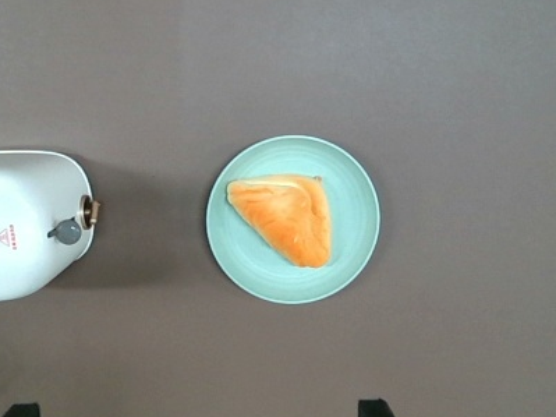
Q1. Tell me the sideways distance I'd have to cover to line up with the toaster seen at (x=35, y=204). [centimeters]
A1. 17.8 cm to the left

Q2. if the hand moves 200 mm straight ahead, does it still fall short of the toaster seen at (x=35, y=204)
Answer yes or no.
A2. yes

